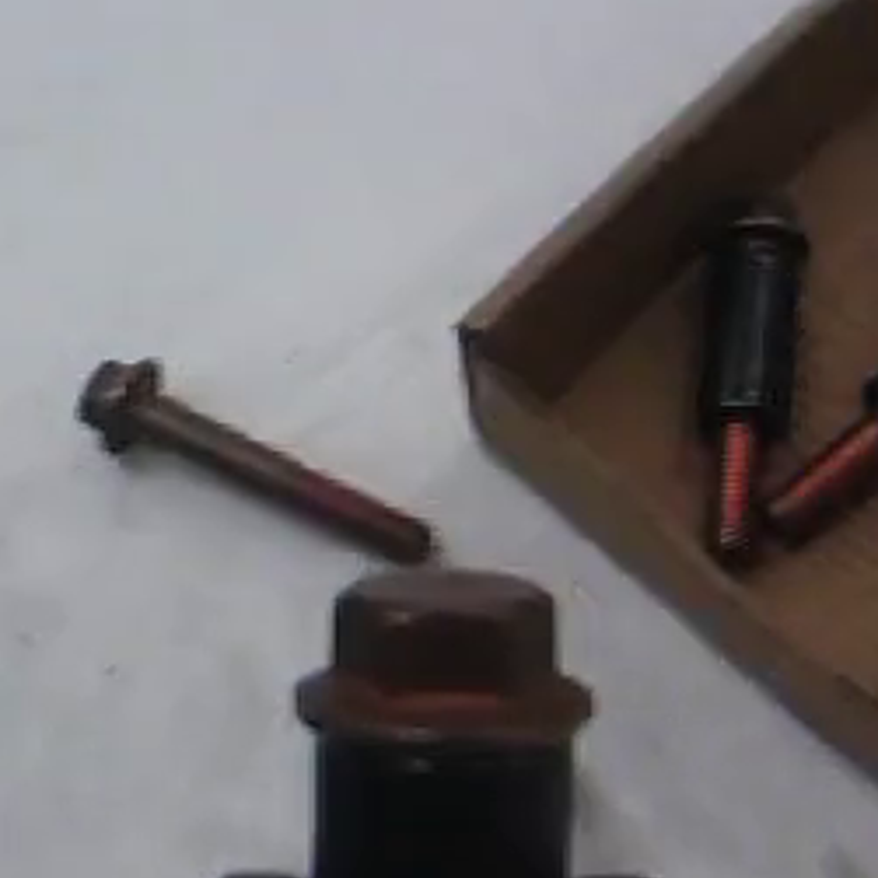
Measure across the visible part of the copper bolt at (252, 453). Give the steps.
True size ≈ 6.7 cm
Endpoints: (84, 388), (410, 515)
Size in the image = √((410 - 84)² + (515 - 388)²) = 350 px
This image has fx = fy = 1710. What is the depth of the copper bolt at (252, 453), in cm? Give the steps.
Distance = focal length × true size / size in the image = 1710 × 6.7 / 350 = 32.7 cm
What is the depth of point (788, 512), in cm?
31.1
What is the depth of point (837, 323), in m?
0.338
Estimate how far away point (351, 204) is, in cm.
36.4
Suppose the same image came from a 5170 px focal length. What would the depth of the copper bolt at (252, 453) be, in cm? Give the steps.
Distance = focal length × true size / size in the image = 5170 × 6.7 / 350 = 99.0 cm
